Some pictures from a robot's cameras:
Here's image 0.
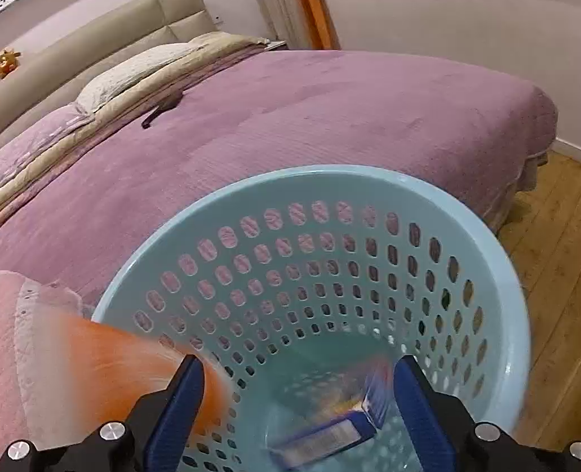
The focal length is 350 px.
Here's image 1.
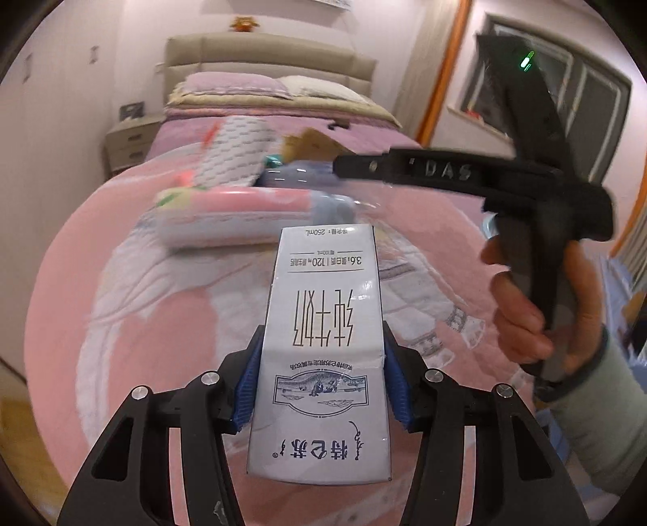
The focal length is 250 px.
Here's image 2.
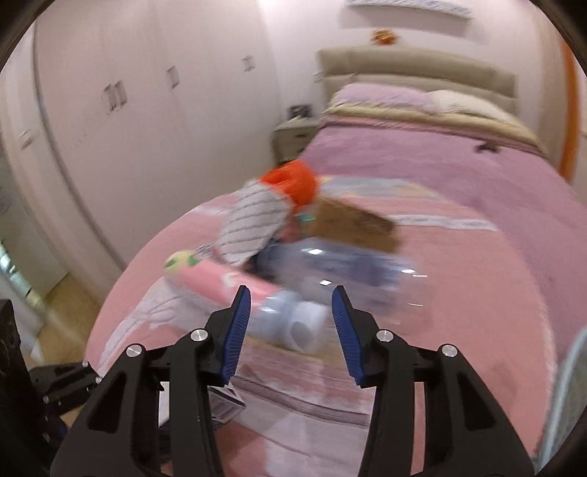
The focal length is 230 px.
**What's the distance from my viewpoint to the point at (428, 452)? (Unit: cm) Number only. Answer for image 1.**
4.6

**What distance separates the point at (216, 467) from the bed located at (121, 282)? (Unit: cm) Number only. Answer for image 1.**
17.5

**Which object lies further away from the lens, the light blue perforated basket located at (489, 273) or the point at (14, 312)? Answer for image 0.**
point at (14, 312)

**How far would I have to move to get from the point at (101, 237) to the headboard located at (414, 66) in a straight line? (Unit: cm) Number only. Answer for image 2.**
231.6

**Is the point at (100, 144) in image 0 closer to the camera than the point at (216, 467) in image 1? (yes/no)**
no

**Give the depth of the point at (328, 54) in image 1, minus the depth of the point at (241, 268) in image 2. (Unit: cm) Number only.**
134.0

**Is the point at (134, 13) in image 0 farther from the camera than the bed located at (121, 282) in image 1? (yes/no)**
yes

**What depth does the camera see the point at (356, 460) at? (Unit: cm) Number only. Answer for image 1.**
7.0

